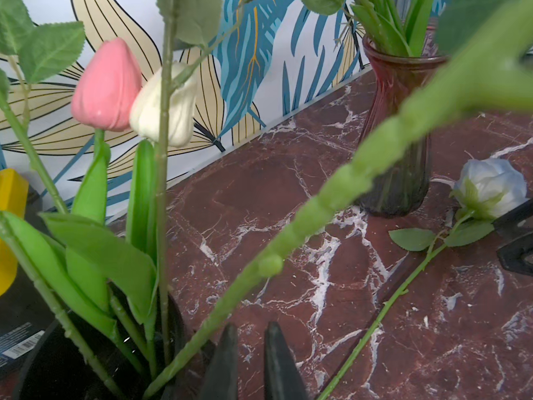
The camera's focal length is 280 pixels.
Question: Should I advise someone starting from the long green stem near (x=400, y=291) to search to the left in the image for the barcode label near (x=15, y=350)?
Answer: yes

Question: In the picture, if the long green stem near (x=400, y=291) slid a little to the left, would the sideways gap between the long green stem near (x=400, y=291) and the barcode label near (x=15, y=350) widen?
Answer: no

Question: Which way, left or right, is the correct direction to pan the camera to centre the vase near (x=394, y=197)?
Answer: right

Question: To look directly at the vase near (x=394, y=197), should a person facing the camera head-on turn right or left?
Answer: left

